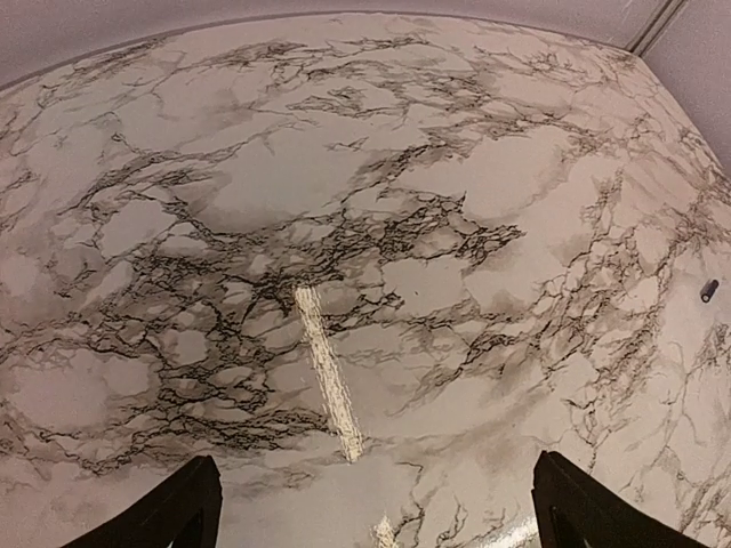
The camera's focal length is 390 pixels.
<question>Roughly how far is the spot at x=137, y=212 from the spot at x=342, y=138 in the actual scene? Roughly is fine. Write numbers in words.</question>
<answer>One hundred sixty-six millimetres</answer>
<question>Roughly how far is the spot at x=198, y=523 from the spot at x=649, y=243 in the actual scene? Roughly is fine. Write numbers in words.</question>
<answer>Four hundred twenty-three millimetres</answer>
<question>Roughly how far is the spot at x=210, y=160 from the spot at x=81, y=259 in the actual scene? Roughly is fine. Write numbers in words.</question>
<answer>One hundred twenty millimetres</answer>
<question>I'm checking: the spot at x=214, y=159 further than 100 millimetres from the camera? Return a boolean.</question>
<answer>True</answer>
<question>Distance of the spot at x=210, y=160 from the lens? Roughly is fine. Write numbers in words.</question>
<answer>Two hundred sixty-two millimetres</answer>
<question>I'd like to know which is nearer the camera: the spot at x=198, y=523 or the spot at x=342, y=138.</question>
<answer>The spot at x=198, y=523</answer>
<question>Work out how far the spot at x=81, y=259 is from the camera's viewpoint. Roughly is fine. Write numbers in words.</question>
<answer>Two hundred thirteen millimetres</answer>
<question>depth of the spot at x=649, y=243
Roughly is fine. Write numbers in words.</question>
<answer>Three hundred twenty-five millimetres</answer>
